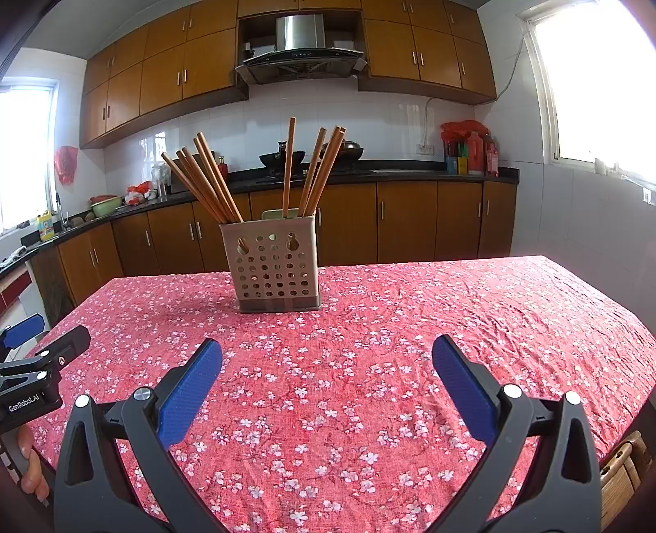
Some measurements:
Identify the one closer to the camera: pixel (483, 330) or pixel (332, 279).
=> pixel (483, 330)
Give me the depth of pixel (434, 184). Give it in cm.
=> 142.9
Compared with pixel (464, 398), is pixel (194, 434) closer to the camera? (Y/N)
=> N
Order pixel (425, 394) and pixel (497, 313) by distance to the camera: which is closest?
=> pixel (425, 394)
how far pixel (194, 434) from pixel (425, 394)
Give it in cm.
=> 22.3
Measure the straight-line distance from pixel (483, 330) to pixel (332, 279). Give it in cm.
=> 27.5
